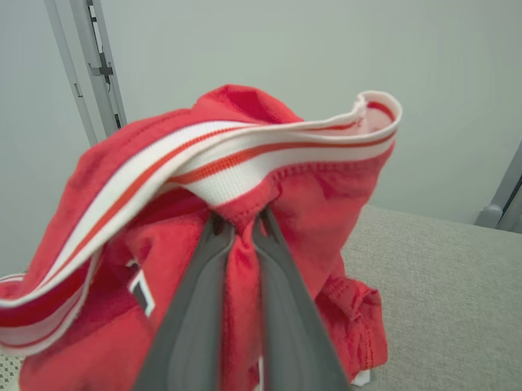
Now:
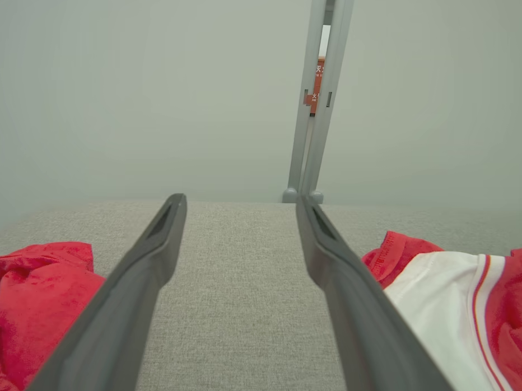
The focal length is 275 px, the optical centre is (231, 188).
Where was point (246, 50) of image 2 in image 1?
[492, 23]
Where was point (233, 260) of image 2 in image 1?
out of view
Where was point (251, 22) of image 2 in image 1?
out of view
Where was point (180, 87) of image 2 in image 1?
[387, 69]
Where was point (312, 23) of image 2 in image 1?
out of view
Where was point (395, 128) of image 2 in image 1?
out of view
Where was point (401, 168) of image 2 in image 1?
out of view
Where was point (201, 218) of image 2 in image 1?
[448, 242]
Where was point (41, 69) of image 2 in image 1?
[240, 50]
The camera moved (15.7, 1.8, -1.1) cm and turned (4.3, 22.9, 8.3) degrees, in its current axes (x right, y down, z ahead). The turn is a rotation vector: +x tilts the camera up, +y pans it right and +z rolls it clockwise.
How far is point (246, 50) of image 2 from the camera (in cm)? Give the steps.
Match in image 1: (492, 23)
Lens distortion: too large to triangulate
Depth by eye ≈ 60.3 cm
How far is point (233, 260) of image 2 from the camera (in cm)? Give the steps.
Match in image 1: out of view, so can't triangulate
Depth by eye ≈ 30.1 cm
